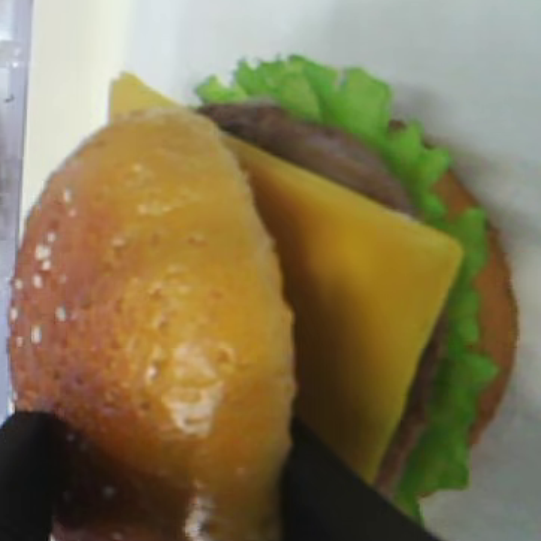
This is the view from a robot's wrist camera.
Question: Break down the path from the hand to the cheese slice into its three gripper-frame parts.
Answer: 3.2 cm right, then 3.1 cm up, then 0.2 cm forward

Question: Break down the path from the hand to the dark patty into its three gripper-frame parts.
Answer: 2.8 cm right, then 4.6 cm up, then 2.1 cm forward

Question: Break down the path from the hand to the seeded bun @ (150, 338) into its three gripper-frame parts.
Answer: 0.2 cm left, then 2.9 cm up, then 1.9 cm back

